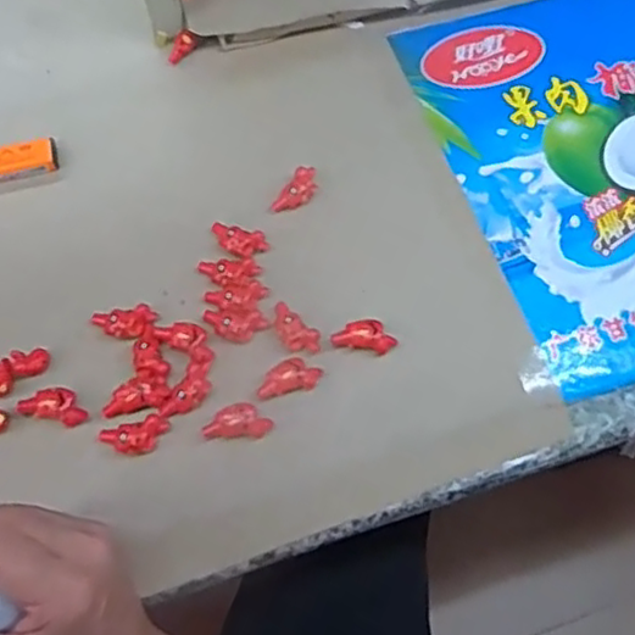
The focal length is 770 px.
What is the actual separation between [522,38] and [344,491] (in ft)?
1.168

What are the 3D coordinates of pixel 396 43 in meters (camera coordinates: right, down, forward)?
(0.060, -0.206, 0.556)

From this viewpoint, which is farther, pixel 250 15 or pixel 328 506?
pixel 250 15

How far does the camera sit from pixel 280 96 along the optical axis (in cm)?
54.1

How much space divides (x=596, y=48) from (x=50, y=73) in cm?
40.9

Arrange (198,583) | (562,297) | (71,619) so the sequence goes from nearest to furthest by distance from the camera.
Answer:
1. (71,619)
2. (198,583)
3. (562,297)

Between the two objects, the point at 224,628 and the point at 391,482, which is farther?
the point at 224,628

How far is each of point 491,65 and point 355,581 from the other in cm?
38.9

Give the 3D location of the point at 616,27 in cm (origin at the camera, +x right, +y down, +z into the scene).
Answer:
(23.0, -22.3, 56.2)

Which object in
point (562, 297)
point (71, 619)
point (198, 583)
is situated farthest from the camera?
point (562, 297)

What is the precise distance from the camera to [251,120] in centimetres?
53.2

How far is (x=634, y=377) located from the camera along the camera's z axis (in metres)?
0.479

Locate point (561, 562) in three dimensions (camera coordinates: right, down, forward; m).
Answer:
(0.352, 0.347, 1.148)

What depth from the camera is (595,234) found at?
50.4 cm

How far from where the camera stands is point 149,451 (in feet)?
1.486

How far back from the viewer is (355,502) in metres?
0.455

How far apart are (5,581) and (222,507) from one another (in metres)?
0.126

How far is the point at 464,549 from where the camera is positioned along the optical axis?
1.094 m

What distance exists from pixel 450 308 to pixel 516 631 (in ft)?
2.690

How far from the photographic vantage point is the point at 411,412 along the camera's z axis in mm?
470

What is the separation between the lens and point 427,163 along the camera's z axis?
522 mm

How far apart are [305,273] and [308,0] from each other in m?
0.222

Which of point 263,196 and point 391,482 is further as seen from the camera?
point 263,196
